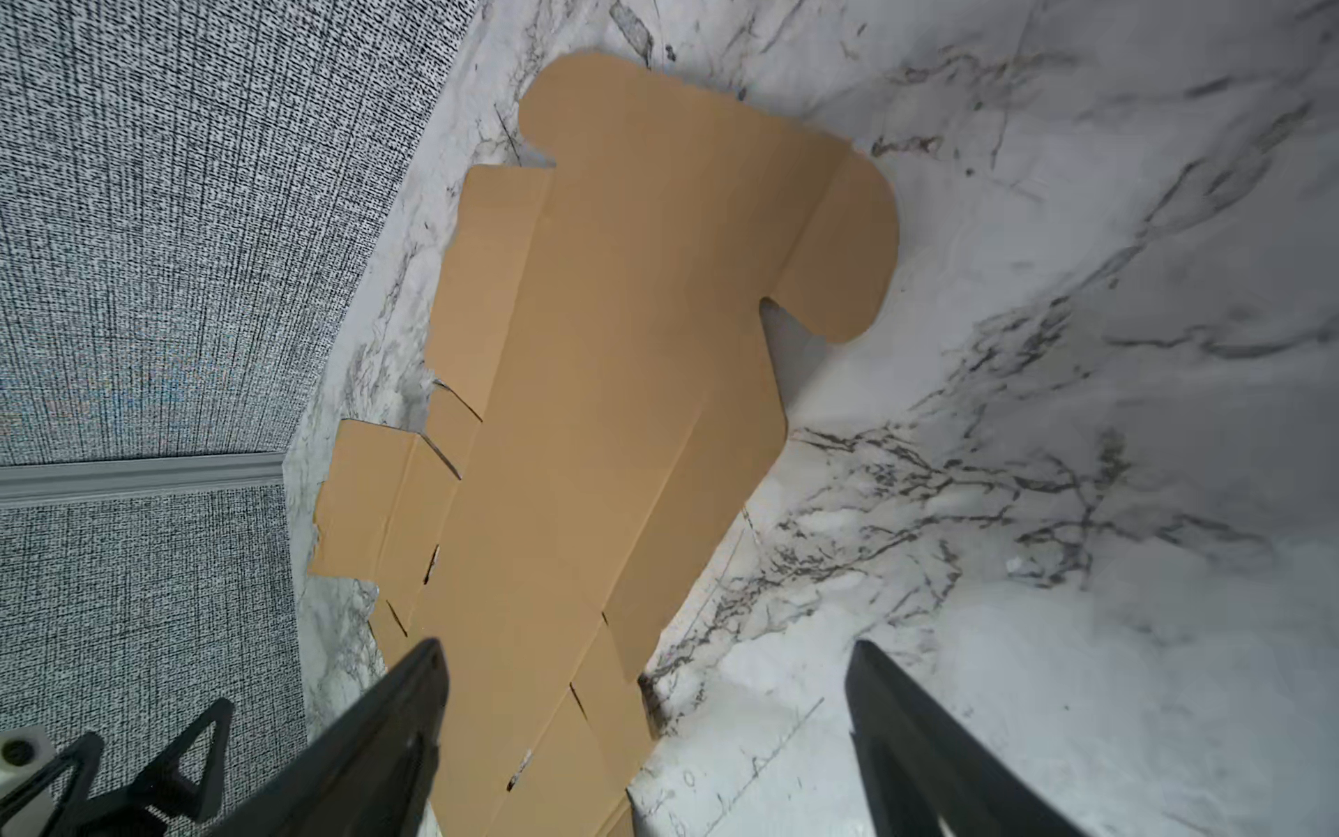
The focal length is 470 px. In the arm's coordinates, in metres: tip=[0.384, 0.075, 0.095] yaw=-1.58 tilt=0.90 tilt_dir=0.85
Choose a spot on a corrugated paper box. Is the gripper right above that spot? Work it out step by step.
Corrugated paper box: at (532, 527)
Going straight down, the gripper lands at: (817, 578)
Gap right in the picture ≈ -0.165 m
Gap up in the picture ≈ -0.005 m (as if seen from straight overhead; perspective puts the point's pixel above the landing spot)
Picture right, in the arm's axes = (cos(yaw), sin(yaw)) = (cos(-1.58), sin(-1.58)) = (-0.009, -1.000)
Picture up, in the arm's axes = (-sin(yaw), cos(yaw)) = (1.000, -0.009)
Move = gap right · picture right + gap up · picture up = -0.165 · (-0.009, -1.000) + (-0.005) · (1.000, -0.009) = (-0.004, 0.165) m
New position = tip + move = (0.384, 0.075) + (-0.004, 0.165) = (0.380, 0.240) m
Length of the move = √((-0.004)² + 0.165²) = 0.165 m
Lined up (within 0.02 m)? 0.165 ≥ 0.02, so no
